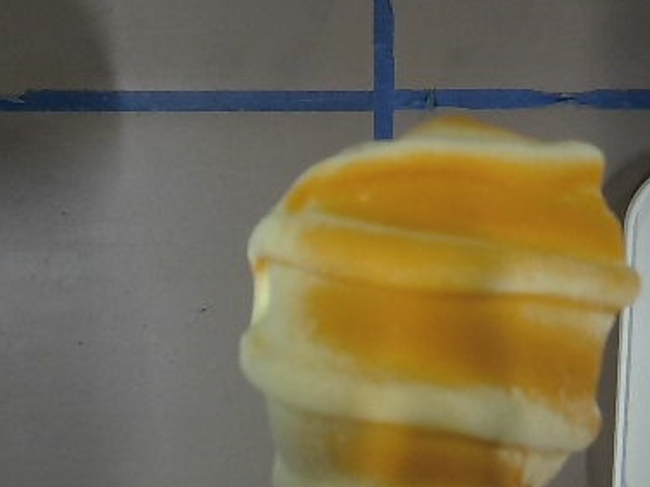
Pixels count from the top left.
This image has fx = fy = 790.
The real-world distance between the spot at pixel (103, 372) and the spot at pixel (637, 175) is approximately 30.2 centimeters.
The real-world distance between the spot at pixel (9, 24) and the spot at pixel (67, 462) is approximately 23.4 centimeters.
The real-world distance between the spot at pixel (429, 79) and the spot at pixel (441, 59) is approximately 1.2 centimeters.
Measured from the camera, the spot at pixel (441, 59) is 39.3 centimeters away.
